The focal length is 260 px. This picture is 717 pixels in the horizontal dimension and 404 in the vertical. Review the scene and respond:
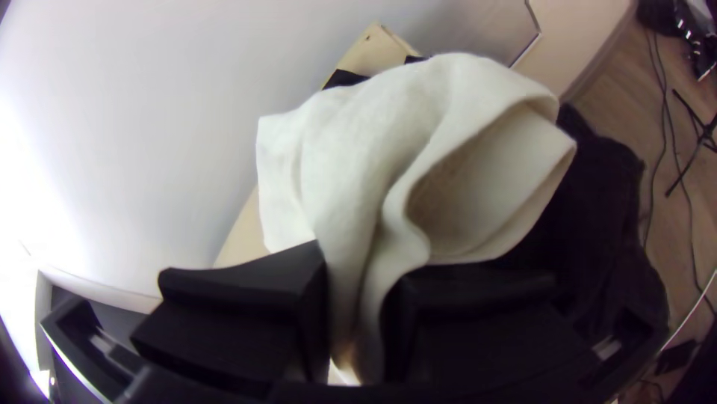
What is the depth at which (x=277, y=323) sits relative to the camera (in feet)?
0.127

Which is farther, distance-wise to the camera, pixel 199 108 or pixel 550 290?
pixel 199 108

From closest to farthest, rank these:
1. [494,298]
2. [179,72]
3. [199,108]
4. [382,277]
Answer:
[494,298], [382,277], [179,72], [199,108]

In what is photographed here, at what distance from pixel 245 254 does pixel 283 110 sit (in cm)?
29.4

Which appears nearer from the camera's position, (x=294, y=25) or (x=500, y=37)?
(x=294, y=25)

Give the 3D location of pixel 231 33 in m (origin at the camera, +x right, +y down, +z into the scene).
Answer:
(-0.195, -0.211, 0.315)

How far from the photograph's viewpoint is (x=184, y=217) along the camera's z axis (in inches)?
22.30

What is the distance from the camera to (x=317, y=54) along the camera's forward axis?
0.389 m

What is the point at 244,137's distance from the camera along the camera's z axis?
18.19 inches

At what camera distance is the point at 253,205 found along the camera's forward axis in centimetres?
47.7

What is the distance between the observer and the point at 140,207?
49.1cm

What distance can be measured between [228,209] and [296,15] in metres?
0.489

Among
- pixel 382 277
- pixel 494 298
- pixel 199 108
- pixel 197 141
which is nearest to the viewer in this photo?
pixel 494 298

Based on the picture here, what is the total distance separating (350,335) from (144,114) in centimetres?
50.4

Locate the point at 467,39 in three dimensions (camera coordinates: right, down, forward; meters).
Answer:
(0.219, -0.266, 0.435)

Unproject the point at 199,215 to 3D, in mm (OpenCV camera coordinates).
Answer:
(-421, 115, 578)

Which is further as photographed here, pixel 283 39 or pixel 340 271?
pixel 283 39

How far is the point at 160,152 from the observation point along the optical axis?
0.413 meters

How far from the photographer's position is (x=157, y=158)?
16.50 inches

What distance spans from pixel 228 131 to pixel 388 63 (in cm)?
33.9

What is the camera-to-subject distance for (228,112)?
0.413 m

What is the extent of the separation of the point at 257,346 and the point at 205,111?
18.31 inches

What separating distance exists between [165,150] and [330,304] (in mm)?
524
